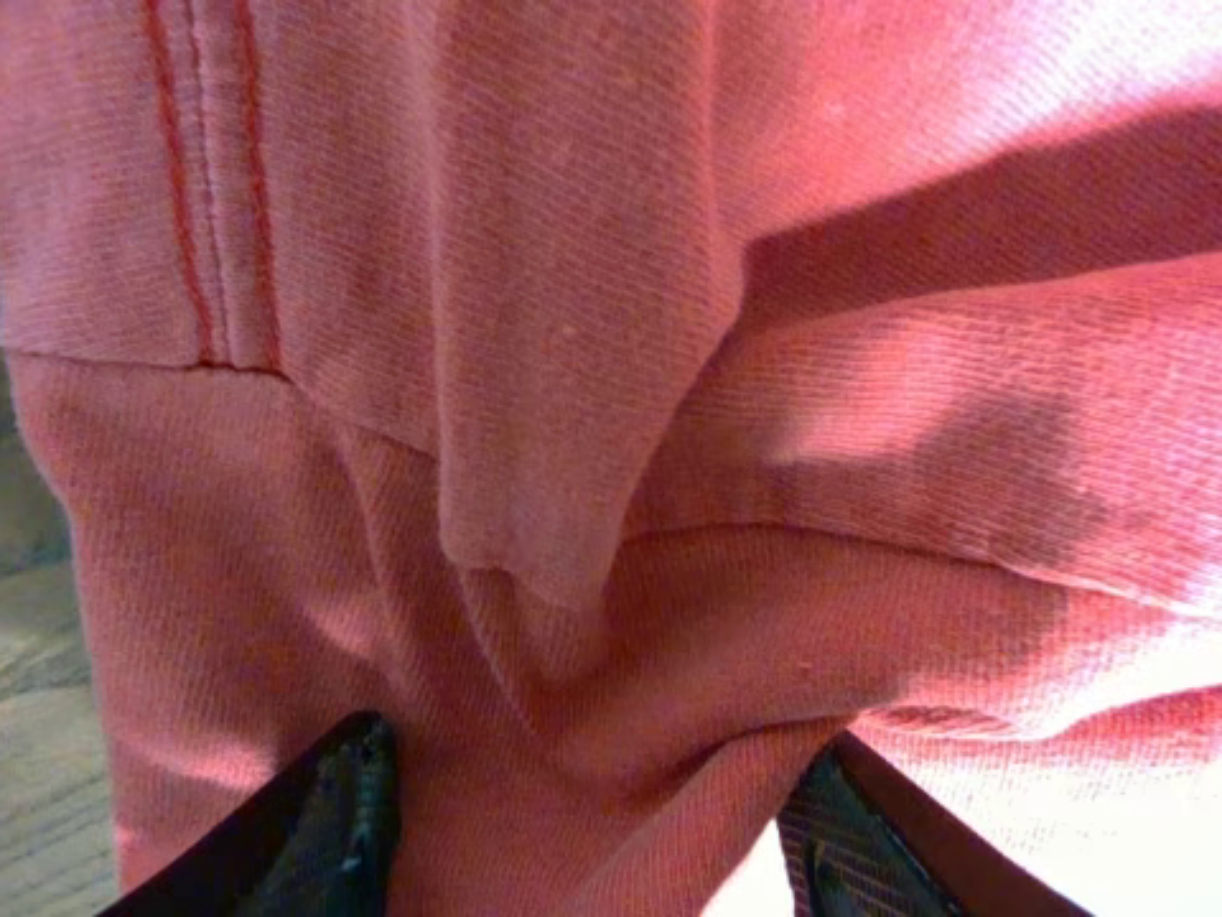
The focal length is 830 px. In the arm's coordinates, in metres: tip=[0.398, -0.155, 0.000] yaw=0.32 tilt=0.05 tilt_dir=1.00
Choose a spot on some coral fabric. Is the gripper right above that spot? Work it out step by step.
Coral fabric: at (691, 380)
Spot straight below the gripper: (579, 752)
Gap right in the picture ≈ 0.010 m
Gap up in the picture ≈ 0.044 m
Picture right, in the arm's axes = (cos(yaw), sin(yaw)) = (cos(0.32), sin(0.32)) = (0.949, 0.315)
Picture up, in the arm's axes = (-sin(yaw), cos(yaw)) = (-0.315, 0.949)
Move = gap right * picture right + gap up * picture up = 0.010 * (0.949, 0.315) + 0.044 * (-0.315, 0.949) = (-0.004, 0.045) m
Target = tip + move = (0.398, -0.155) + (-0.004, 0.045) = (0.394, -0.110) m
Length of the move = sqrt((-0.004)^2 + 0.045^2) = 0.045 m
Lined up (within 0.02 m)? 0.045 >= 0.02, so no
